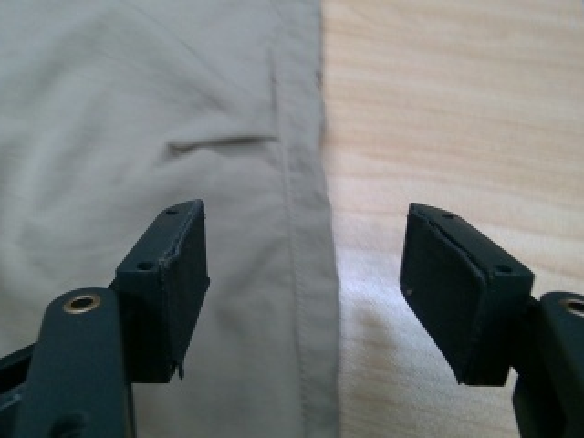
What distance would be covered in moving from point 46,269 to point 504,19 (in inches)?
9.15

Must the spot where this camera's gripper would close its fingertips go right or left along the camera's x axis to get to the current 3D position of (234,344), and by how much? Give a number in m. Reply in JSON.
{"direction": "left", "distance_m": 0.020}

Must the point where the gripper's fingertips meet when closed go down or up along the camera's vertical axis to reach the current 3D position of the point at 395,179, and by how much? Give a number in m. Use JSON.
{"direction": "up", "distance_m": 0.021}

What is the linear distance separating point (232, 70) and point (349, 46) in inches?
2.22

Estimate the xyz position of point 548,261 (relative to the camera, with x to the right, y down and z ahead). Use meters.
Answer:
(0.083, 0.014, 0.133)

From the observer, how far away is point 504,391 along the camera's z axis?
11.1 centimetres

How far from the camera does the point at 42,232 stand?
0.13 meters

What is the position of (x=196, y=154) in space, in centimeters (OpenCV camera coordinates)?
(-3.6, -2.4, 14.8)

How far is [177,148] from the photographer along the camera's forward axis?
148 mm

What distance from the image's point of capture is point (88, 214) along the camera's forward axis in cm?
13.2

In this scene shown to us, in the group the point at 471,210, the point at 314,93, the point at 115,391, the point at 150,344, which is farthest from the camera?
the point at 314,93

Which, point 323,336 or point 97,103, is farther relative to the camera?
point 97,103

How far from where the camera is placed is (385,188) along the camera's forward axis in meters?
0.14

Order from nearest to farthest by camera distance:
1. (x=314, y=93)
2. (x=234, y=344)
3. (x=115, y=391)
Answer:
(x=115, y=391) → (x=234, y=344) → (x=314, y=93)

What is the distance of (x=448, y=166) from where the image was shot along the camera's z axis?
0.497ft

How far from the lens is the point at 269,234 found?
13.2 centimetres

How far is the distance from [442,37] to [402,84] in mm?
42

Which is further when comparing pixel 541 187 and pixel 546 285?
pixel 541 187

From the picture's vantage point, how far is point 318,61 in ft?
0.59

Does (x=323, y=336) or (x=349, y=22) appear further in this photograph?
(x=349, y=22)

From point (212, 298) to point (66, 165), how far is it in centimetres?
7.8

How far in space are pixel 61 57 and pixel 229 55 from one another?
0.249ft

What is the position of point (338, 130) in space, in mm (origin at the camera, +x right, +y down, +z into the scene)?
(18, -35, 158)

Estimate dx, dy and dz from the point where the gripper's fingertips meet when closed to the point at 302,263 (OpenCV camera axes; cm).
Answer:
(0.0, 0.8, 1.3)

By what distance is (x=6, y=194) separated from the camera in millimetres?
135

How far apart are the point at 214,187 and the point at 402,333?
0.08 meters

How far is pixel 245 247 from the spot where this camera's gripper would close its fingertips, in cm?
2.5
